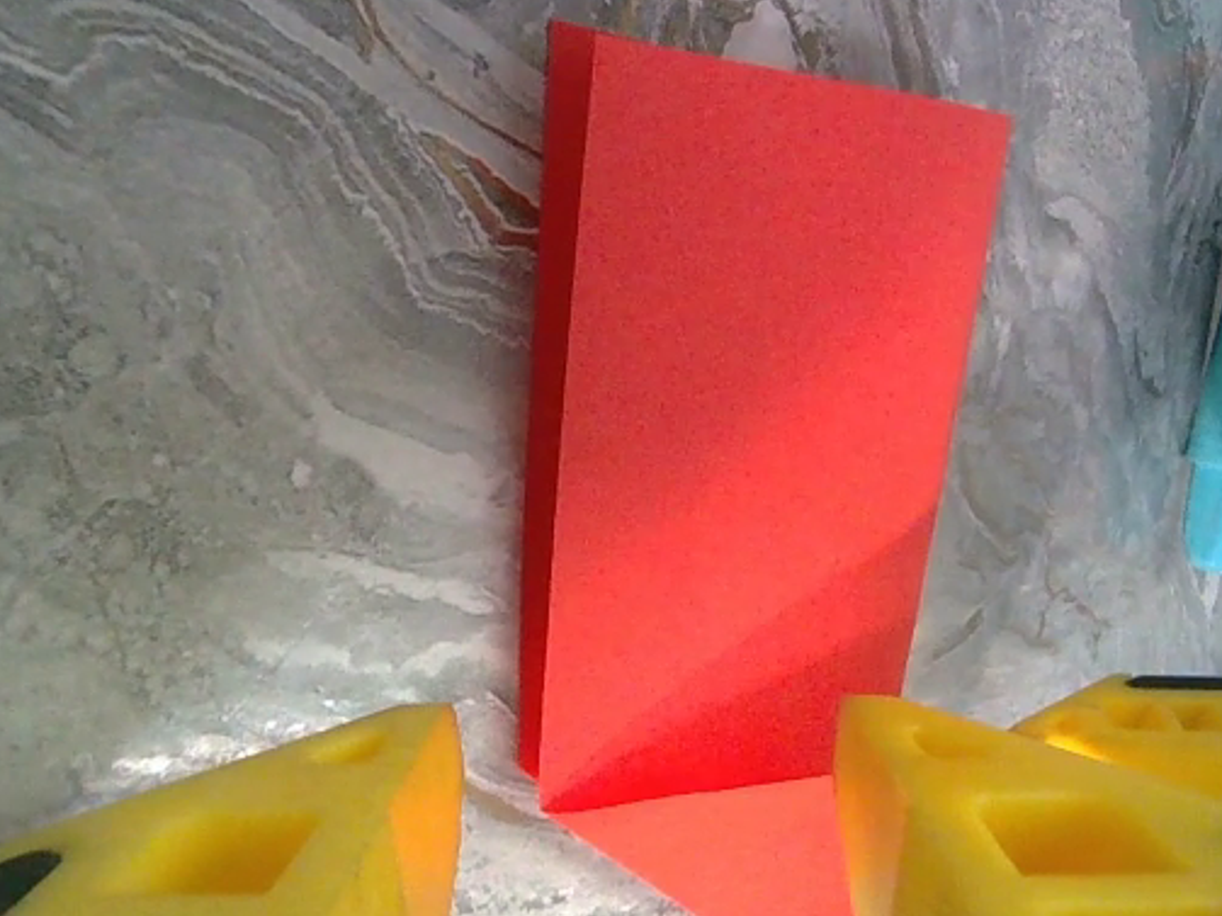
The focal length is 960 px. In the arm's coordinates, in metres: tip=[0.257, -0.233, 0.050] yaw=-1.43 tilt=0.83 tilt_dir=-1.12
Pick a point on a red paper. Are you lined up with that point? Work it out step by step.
Red paper: pixel (766, 239)
Going straight down, the gripper lands at: (428, 630)
Gap right in the picture: about 0.047 m
Gap up in the picture: about 0.046 m
Picture right, in the arm's axes = (cos(yaw), sin(yaw)) = (cos(-1.43), sin(-1.43)) = (0.140, -0.990)
Picture up, in the arm's axes = (-sin(yaw), cos(yaw)) = (0.990, 0.140)
Move = gap right * picture right + gap up * picture up = 0.047 * (0.140, -0.990) + 0.046 * (0.990, 0.140) = (0.052, -0.040) m
Target = tip + move = (0.257, -0.233) + (0.052, -0.040) = (0.309, -0.273) m
Distance to move = sqrt(0.052^2 + (-0.040)^2) = 0.066 m
Lined up (within 0.02 m)? 0.066 >= 0.02, so no
